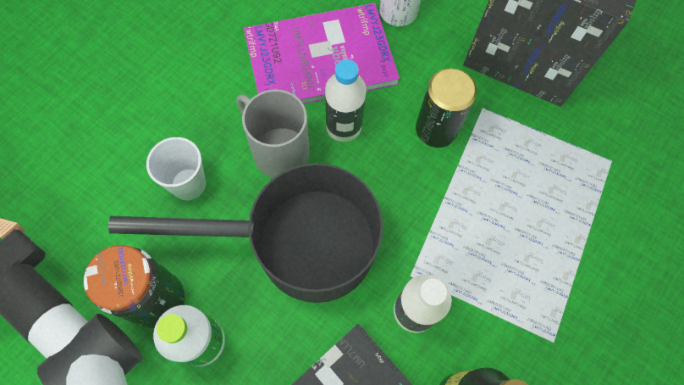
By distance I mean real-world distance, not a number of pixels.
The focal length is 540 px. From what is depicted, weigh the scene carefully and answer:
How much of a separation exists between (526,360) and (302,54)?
560mm

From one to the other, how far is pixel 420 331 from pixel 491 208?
0.696 ft

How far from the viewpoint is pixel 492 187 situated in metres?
0.812

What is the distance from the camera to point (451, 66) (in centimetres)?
88.6

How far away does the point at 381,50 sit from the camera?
87.4 centimetres

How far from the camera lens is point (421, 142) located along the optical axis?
837mm

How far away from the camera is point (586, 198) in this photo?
810mm

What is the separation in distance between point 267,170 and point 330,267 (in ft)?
0.547

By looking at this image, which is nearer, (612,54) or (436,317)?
(436,317)

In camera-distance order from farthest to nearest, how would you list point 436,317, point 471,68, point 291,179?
point 471,68 > point 291,179 > point 436,317

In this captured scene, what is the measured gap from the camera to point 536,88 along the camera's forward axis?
0.852m

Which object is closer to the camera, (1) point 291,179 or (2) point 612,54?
(1) point 291,179

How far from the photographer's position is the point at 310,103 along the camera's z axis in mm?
857

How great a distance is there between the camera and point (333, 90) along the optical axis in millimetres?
726

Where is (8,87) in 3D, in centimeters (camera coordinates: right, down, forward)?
(-52.8, -16.5, 85.4)

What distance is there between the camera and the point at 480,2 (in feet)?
3.061

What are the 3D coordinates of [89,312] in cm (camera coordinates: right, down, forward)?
(-34.3, 16.3, 73.4)

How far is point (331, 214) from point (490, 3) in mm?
366

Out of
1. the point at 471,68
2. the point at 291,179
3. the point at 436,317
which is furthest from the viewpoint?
the point at 471,68

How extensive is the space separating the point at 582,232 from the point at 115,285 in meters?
0.631

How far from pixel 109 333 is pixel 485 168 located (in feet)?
1.832

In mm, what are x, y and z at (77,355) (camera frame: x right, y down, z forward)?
(-279, 172, 571)
